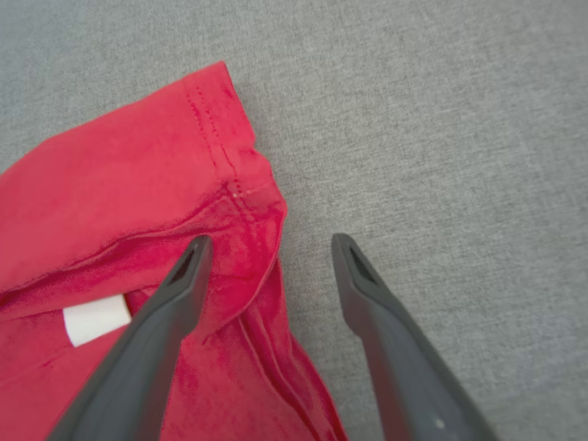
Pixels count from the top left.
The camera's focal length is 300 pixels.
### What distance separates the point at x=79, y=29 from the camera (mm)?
159 mm

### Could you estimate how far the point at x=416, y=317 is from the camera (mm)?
109 mm

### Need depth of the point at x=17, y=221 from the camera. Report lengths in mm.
105 mm

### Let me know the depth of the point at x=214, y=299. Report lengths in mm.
106 mm

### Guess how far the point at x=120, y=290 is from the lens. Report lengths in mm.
108 mm

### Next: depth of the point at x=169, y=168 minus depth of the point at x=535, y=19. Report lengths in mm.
-29 mm

